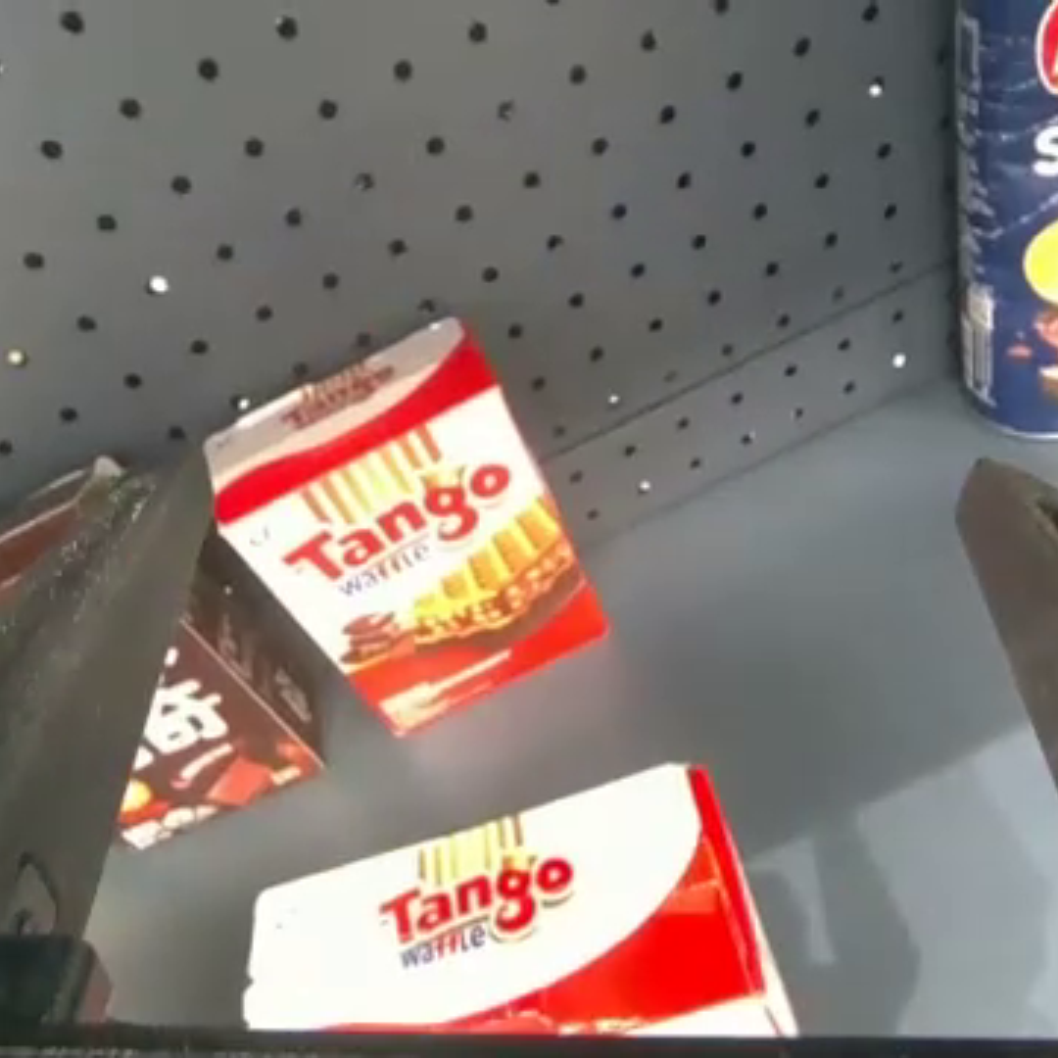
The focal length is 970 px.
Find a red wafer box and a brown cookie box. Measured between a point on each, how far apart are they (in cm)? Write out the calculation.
Red wafer box: at (386, 512), depth: about 31.7 cm
Brown cookie box: at (230, 733), depth: about 36.8 cm
Gap in the image plane: about 10.6 cm
Depth gap = 36.8 - 31.7 = 5.1 cm
Distance = sqrt(gap in the image plane^2 + depth gap^2) = sqrt(10.6^2 + 5.1^2) = 11.8 cm
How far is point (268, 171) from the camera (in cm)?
29.5
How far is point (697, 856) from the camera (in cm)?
17.5
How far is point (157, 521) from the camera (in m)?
0.107
